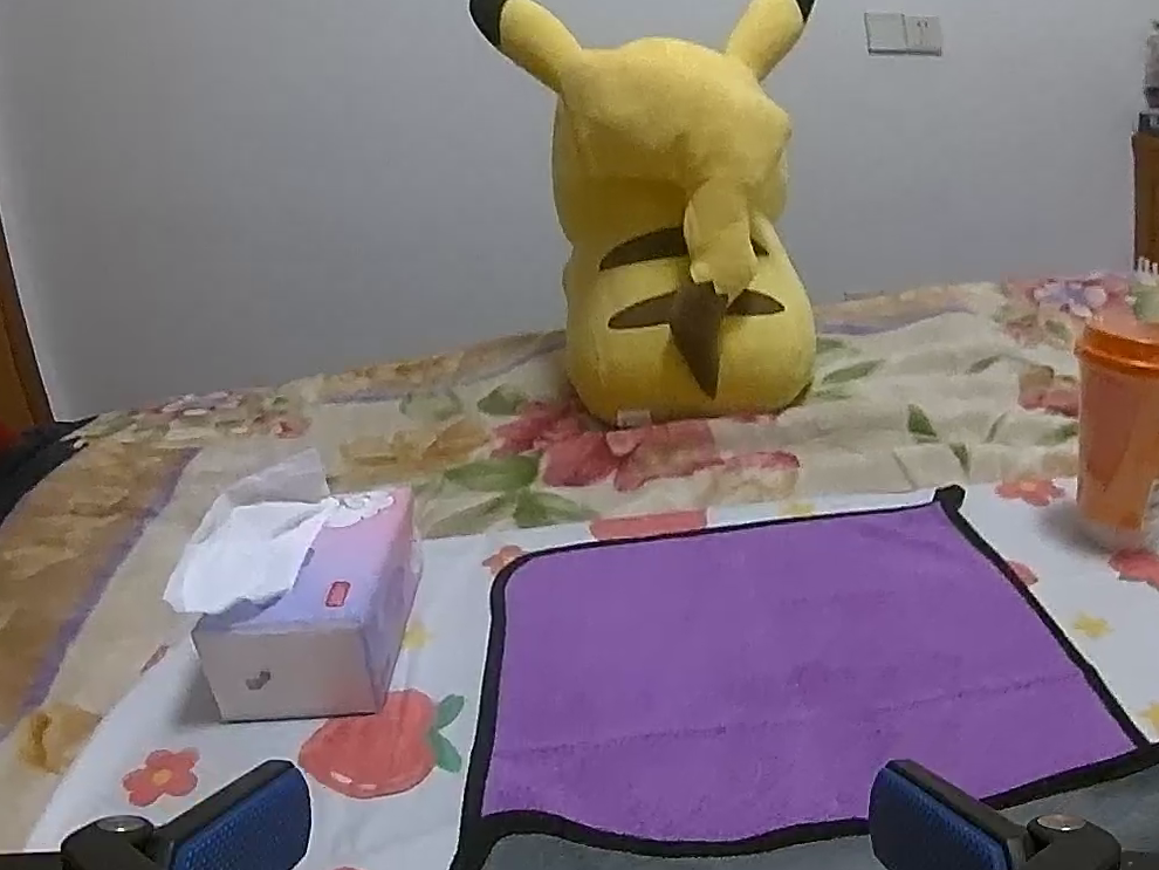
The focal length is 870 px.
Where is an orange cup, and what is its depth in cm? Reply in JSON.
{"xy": [1137, 367], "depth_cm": 41.5}
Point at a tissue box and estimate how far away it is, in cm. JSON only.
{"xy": [317, 652], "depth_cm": 40.3}
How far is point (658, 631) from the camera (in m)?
0.45
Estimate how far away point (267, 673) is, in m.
0.41
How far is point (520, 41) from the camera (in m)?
0.77
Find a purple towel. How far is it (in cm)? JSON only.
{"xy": [727, 684], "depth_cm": 40.6}
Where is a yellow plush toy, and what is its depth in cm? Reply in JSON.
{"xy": [688, 303], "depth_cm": 70.0}
